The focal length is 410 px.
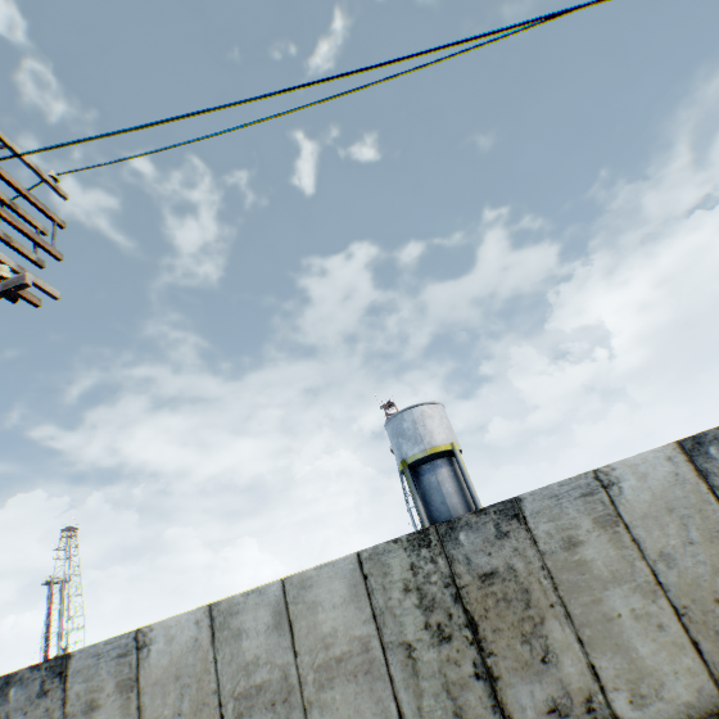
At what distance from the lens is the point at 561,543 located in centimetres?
544

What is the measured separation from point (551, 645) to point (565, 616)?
0.39m

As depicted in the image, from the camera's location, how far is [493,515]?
19.1 feet

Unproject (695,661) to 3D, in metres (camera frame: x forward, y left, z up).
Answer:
(4.55, -3.99, -3.61)

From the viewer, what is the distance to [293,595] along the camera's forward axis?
5956mm

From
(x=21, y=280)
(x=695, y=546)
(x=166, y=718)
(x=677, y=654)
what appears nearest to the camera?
(x=21, y=280)

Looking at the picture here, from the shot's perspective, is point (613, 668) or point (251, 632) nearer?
point (613, 668)

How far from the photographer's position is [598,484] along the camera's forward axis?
567cm

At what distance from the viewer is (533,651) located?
4.97 metres

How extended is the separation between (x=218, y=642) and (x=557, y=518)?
524 centimetres

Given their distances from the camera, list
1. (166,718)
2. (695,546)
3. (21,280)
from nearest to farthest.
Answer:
(21,280) → (695,546) → (166,718)

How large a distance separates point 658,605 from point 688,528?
109cm

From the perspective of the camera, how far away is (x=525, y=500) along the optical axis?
581cm

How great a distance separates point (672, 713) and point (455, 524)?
311cm

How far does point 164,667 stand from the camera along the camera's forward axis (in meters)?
5.91

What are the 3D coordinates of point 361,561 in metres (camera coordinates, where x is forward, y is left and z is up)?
(5.94, -0.04, -3.04)

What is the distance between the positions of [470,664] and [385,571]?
1540 mm

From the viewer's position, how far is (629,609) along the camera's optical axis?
16.2 feet

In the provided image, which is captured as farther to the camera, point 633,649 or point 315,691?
point 315,691

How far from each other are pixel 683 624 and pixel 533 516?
202cm

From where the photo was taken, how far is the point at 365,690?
205 inches

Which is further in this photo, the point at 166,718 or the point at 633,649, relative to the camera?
the point at 166,718

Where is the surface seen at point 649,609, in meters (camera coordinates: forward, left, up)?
(4.89, -3.65, -3.17)
